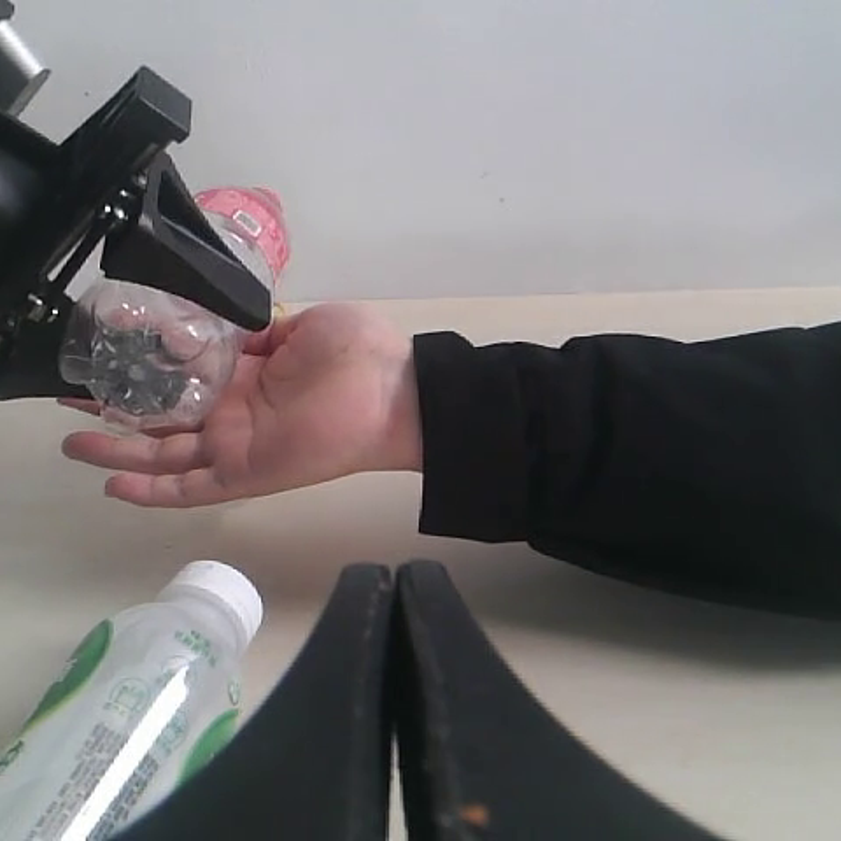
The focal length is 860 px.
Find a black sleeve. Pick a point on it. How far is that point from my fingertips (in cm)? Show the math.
Where the fingertips would meet: at (394, 628), depth ≈ 12.0 cm
Black sleeve: at (761, 468), depth ≈ 31.9 cm
Forward = object depth - fingertip depth = 31.9 - 12.0 = 19.9 cm
Right of the fingertips ≈ 13.7 cm
Down from the fingertips ≈ -0.3 cm
Total distance = √(forward² + right² + down²) = √(19.9² + 13.7² + (-0.3)²) = 24.2 cm
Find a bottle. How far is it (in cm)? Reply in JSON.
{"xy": [137, 710], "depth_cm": 26.3}
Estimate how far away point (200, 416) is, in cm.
33.8
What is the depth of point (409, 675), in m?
0.096
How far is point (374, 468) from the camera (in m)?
0.357
